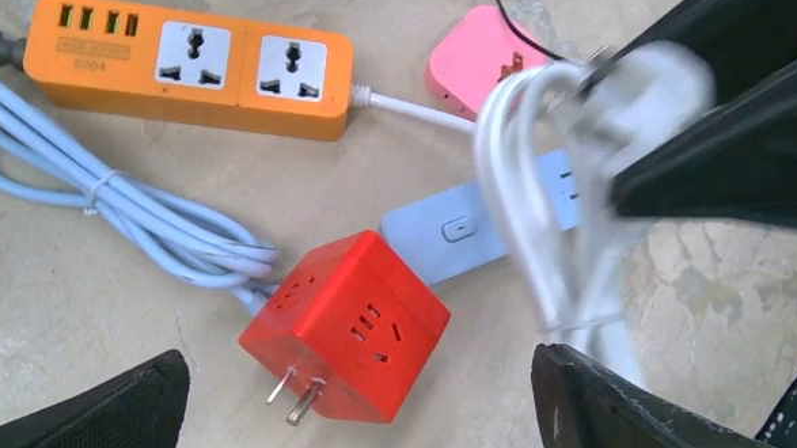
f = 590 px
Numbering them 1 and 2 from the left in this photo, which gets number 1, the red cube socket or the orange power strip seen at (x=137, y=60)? the orange power strip
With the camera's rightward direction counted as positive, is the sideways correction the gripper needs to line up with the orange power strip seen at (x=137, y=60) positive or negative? negative
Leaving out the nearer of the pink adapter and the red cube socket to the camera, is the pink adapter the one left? yes
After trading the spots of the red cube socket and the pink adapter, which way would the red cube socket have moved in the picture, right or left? right
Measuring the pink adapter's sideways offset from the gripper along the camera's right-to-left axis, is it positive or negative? negative
